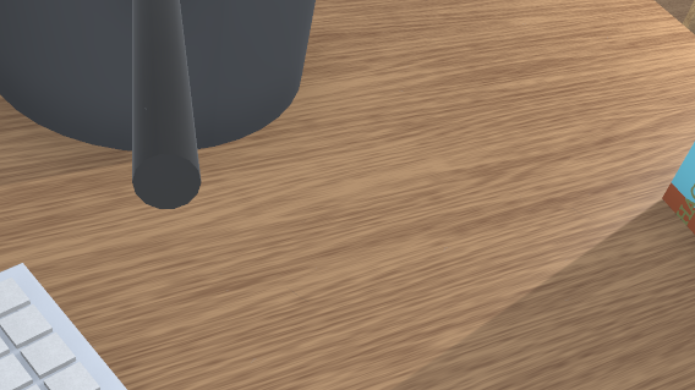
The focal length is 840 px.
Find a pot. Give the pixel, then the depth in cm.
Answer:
(85,26), 43.6 cm

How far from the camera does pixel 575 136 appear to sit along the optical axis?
577mm

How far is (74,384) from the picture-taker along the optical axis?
360mm

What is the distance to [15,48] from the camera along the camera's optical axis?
0.467 metres

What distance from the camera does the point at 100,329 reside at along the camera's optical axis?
402 mm

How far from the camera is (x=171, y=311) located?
0.416 meters

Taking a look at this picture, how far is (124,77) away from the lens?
1.498 ft

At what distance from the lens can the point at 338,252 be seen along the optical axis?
46.1 centimetres

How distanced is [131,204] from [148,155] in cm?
18.9

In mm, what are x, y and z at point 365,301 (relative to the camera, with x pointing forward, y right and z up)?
(439, 9, -55)

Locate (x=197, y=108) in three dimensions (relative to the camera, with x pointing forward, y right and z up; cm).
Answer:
(48.1, -8.3, 4.8)

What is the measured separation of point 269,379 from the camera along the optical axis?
0.396 meters
